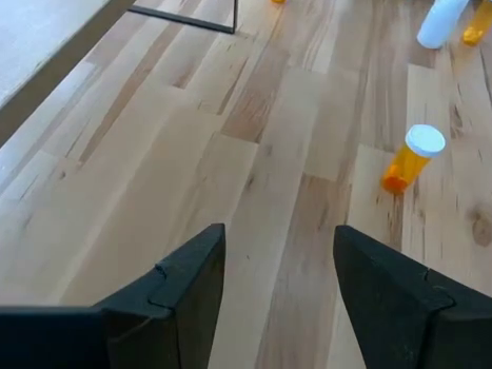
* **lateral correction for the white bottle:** right
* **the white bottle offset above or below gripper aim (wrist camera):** 85 mm up
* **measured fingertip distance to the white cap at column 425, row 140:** 183 mm
